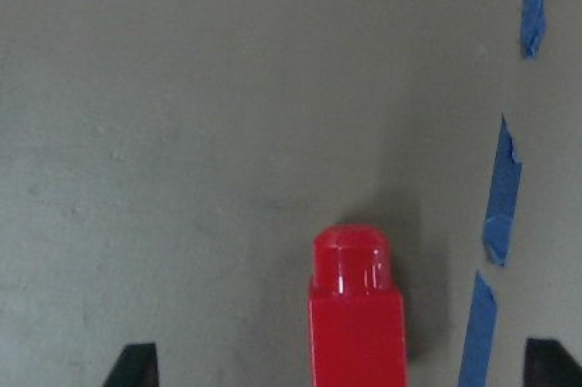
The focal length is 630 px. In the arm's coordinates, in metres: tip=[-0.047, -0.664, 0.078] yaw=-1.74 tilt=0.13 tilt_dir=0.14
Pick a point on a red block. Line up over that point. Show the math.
Red block: at (356, 336)
Going straight down, the gripper lands at: (333, 311)
Gap right in the picture ≈ 0.008 m
Gap up in the picture ≈ -0.009 m
Picture right, in the arm's axes = (cos(yaw), sin(yaw)) = (cos(-1.74), sin(-1.74)) = (-0.168, -0.986)
Picture up, in the arm's axes = (-sin(yaw), cos(yaw)) = (0.986, -0.168)
Move = gap right · picture right + gap up · picture up = 0.008 · (-0.168, -0.986) + (-0.009) · (0.986, -0.168) = (-0.010, -0.006) m
Target = tip + move = (-0.047, -0.664) + (-0.010, -0.006) = (-0.057, -0.670) m
Distance to move = √((-0.010)² + (-0.006)²) = 0.012 m
Already lined up (within 0.02 m)? 0.012 < 0.02, so yes
